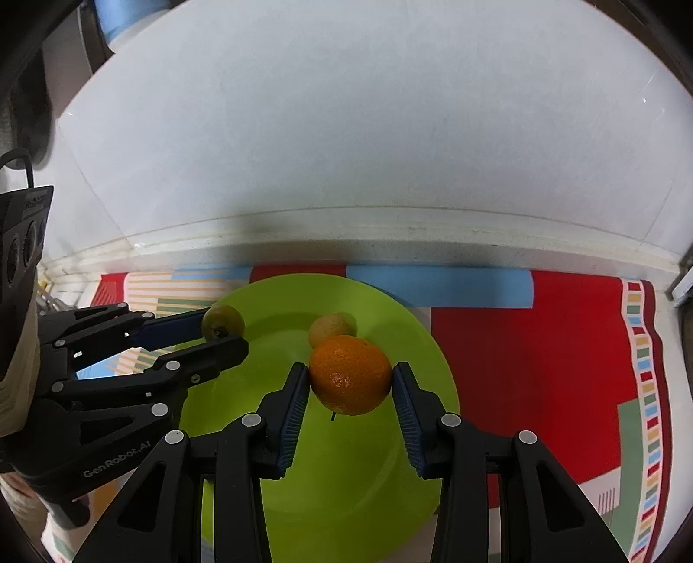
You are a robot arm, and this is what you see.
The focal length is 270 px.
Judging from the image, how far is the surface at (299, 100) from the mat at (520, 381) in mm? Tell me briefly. Straight line: 234mm.
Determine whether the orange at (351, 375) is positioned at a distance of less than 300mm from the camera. yep
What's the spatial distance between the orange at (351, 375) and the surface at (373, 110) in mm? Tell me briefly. Looks like 141mm.
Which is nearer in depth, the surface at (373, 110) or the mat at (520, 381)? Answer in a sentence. It's the surface at (373, 110).
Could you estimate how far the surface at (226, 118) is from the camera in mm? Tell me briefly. Close to 131mm.
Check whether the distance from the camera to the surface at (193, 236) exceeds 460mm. nope
